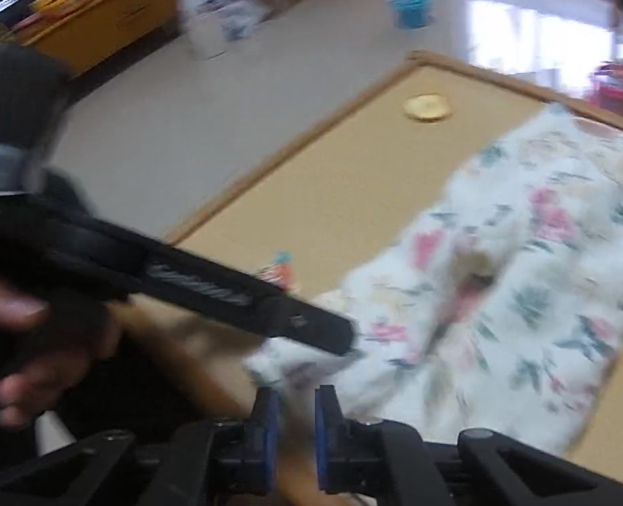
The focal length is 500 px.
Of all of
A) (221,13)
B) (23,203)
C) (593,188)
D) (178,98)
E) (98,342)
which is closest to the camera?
(23,203)

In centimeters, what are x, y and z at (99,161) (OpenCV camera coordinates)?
(-58.9, -26.2, 129.4)

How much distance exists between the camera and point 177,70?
160.1 centimetres

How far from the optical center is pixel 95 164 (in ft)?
4.215

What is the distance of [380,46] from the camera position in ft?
4.969

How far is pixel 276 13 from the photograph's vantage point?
1.847 meters

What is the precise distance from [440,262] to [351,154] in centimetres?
13.3

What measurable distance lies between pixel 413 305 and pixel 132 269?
15.4 cm

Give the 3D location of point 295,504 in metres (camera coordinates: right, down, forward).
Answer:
(-0.006, 0.110, 0.199)

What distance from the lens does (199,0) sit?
169.8 centimetres

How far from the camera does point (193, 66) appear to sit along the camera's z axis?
1.607 meters

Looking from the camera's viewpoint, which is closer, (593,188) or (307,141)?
(593,188)

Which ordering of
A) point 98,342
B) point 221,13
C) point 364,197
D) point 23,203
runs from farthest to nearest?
1. point 221,13
2. point 364,197
3. point 98,342
4. point 23,203

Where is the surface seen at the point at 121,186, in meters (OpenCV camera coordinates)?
(-0.479, -0.173, 1.193)

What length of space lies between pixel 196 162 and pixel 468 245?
1.047 m

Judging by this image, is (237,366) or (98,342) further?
(237,366)

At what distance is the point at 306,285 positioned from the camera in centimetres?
28.5

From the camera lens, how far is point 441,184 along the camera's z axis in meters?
0.331

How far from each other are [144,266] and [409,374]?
14.0cm

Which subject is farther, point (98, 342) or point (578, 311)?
point (578, 311)

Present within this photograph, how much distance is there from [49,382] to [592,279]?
264mm

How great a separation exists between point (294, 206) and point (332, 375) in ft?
0.465

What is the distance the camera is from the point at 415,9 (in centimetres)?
160.9
